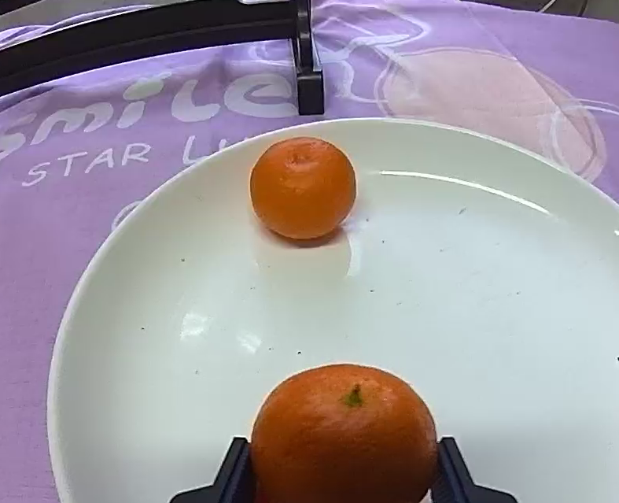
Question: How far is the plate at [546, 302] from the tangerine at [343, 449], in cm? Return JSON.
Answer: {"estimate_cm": 14.3}

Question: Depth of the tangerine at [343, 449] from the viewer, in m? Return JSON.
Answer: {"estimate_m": 0.092}

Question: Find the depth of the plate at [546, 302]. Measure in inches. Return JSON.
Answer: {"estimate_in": 7.6}

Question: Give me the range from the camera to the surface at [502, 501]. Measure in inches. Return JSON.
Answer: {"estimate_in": 3.2}

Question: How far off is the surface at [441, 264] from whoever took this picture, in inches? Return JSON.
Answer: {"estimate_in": 8.3}

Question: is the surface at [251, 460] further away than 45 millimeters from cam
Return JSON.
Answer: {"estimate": true}

